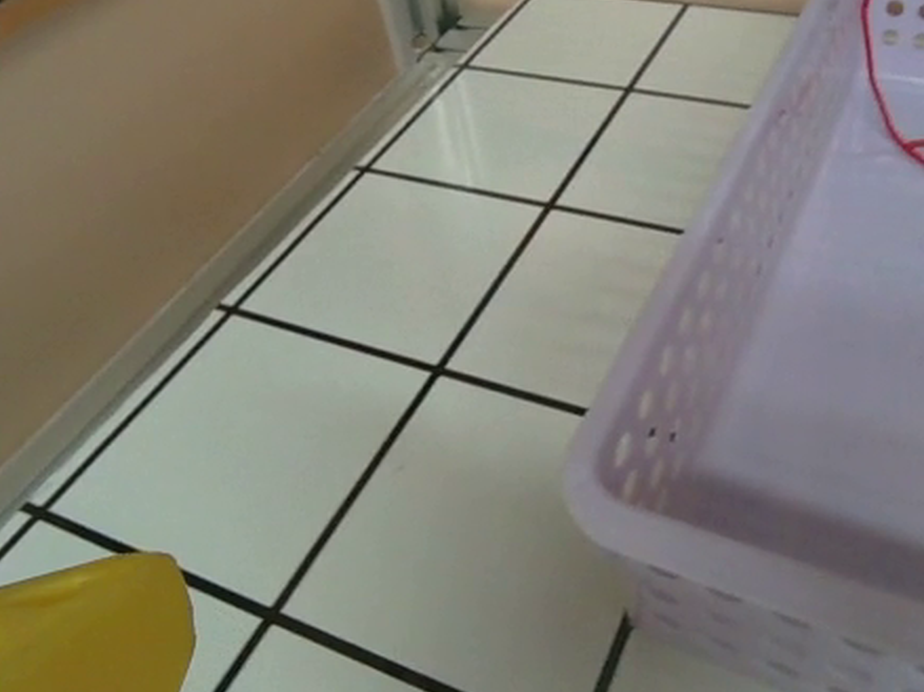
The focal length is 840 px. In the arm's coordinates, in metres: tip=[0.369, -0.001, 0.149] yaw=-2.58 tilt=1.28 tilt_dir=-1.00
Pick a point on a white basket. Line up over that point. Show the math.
White basket: at (866, 406)
Spot straight below the gripper: below the image
Error right in the image ≈ 0.083 m
Error up in the image ≈ 0.132 m
Image right, in the arm's axes = (cos(yaw), sin(yaw)) = (cos(-2.58), sin(-2.58)) = (-0.846, -0.533)
Image up, in the arm's axes = (-sin(yaw), cos(yaw)) = (0.533, -0.846)
Move = error right × image right + error up × image up = 0.083 × (-0.846, -0.533) + 0.132 × (0.533, -0.846) = (0.000, -0.156) m
New position = tip + move = (0.369, -0.001) + (0.000, -0.156) = (0.369, -0.157) m
Distance to move = √(0.000² + (-0.156)²) = 0.156 m
Already lined up (within 0.02 m)? 0.156 ≥ 0.02, so no
